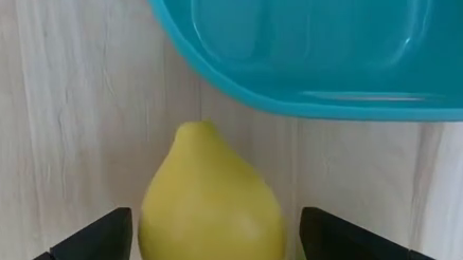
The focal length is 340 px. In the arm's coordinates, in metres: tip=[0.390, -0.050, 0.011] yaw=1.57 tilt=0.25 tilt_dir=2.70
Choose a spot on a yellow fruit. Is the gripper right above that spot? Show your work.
Yellow fruit: at (211, 231)
Going straight down, the gripper lands at: (219, 225)
Offset right in the image ≈ -0.004 m
Offset up in the image ≈ 0.002 m
Image right, in the arm's axes = (cos(yaw), sin(yaw)) = (cos(1.57), sin(1.57)) = (0.001, 1.000)
Image up, in the arm's axes = (-sin(yaw), cos(yaw)) = (-1.000, 0.001)
Move = offset right * image right + offset up * image up = -0.004 * (0.001, 1.000) + 0.002 * (-1.000, 0.001) = (-0.002, -0.004) m
Goal = tip + move = (0.390, -0.050) + (-0.002, -0.004) = (0.388, -0.054) m
Length of the move = sqrt((-0.002)^2 + (-0.004)^2) = 0.004 m
Lined up (within 0.02 m)? 0.004 < 0.02, so yes
